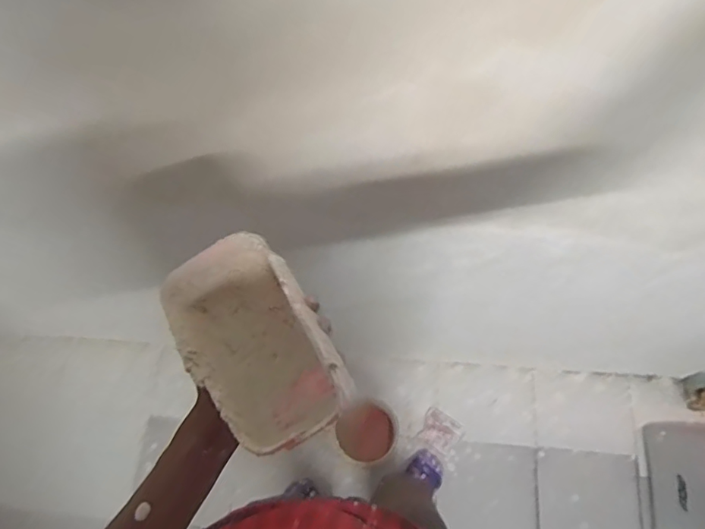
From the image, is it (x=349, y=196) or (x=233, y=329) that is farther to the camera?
(x=349, y=196)

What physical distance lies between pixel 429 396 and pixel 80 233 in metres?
1.161

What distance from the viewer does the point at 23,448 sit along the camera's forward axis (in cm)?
171.4

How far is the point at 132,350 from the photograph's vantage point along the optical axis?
176.3cm

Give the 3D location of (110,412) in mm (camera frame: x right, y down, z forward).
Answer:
(-820, 502, 1787)

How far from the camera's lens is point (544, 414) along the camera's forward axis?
1.598m

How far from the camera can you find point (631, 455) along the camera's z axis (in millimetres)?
1555

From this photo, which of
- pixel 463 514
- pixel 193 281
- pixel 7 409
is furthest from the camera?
pixel 7 409

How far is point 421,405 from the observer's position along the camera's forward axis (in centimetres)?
160.3

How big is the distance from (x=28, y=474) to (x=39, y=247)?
0.745m

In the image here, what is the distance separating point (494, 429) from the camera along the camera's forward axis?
1589 millimetres

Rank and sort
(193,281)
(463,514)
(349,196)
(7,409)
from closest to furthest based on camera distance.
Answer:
1. (193,281)
2. (349,196)
3. (463,514)
4. (7,409)

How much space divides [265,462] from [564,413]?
2.969ft

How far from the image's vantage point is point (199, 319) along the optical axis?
512mm

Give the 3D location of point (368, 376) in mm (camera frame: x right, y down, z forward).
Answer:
(48, 341, 1597)

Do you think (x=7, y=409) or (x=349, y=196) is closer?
(x=349, y=196)

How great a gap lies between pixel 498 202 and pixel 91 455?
1.681 m

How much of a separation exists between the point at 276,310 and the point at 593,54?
1.235ft

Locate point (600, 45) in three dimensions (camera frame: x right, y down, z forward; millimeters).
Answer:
(218, -192, 462)

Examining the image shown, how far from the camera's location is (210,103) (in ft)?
1.979

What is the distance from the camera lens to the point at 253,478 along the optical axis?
150.1cm

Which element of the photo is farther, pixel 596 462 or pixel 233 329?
pixel 596 462

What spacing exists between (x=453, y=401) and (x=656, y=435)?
600 mm
